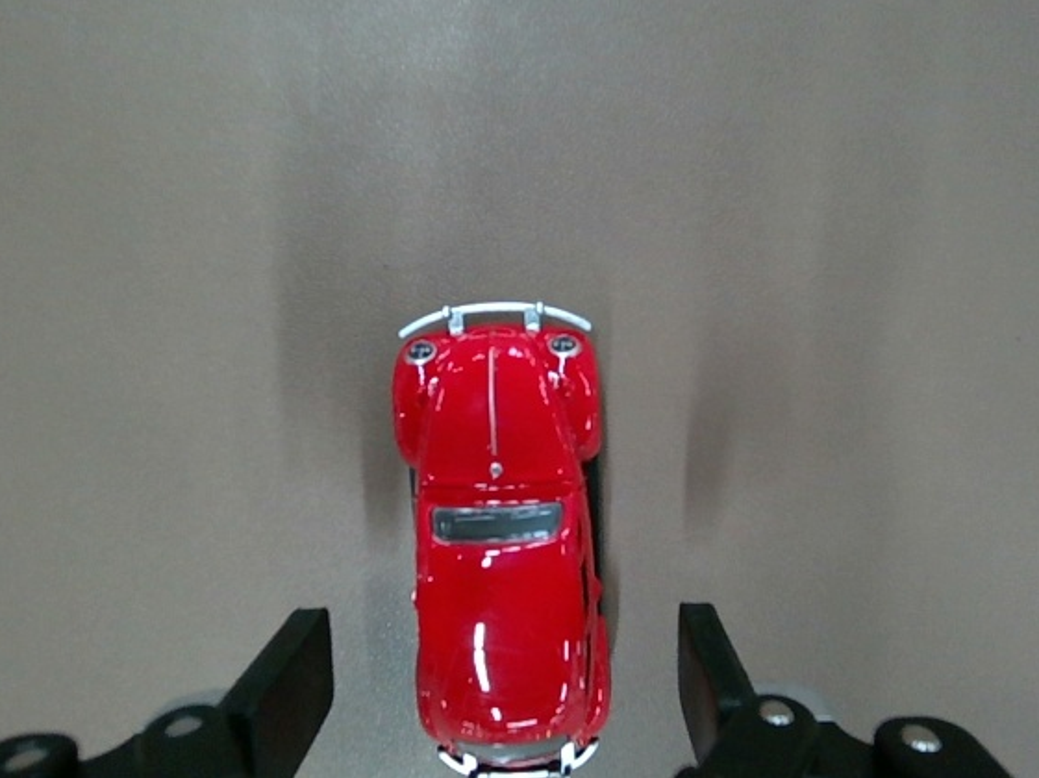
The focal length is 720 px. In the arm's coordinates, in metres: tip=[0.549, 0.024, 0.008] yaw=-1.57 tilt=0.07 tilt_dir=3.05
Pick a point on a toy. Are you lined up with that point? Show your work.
Toy: pixel (500, 556)
Spot straight below the gripper: (507, 631)
Gap right in the picture ≈ 0.001 m
Gap up in the picture ≈ 0.027 m
Picture right, in the arm's axes = (cos(yaw), sin(yaw)) = (cos(-1.57), sin(-1.57)) = (0.001, -1.000)
Picture up, in the arm's axes = (-sin(yaw), cos(yaw)) = (1.000, 0.001)
Move = gap right · picture right + gap up · picture up = 0.001 · (0.001, -1.000) + 0.027 · (1.000, 0.001) = (0.027, -0.001) m
Goal = tip + move = (0.549, 0.024) + (0.027, -0.001) = (0.576, 0.023) m
Length of the move = √(0.027² + (-0.001)²) = 0.027 m
Lined up (within 0.02 m)? 0.027 ≥ 0.02, so no
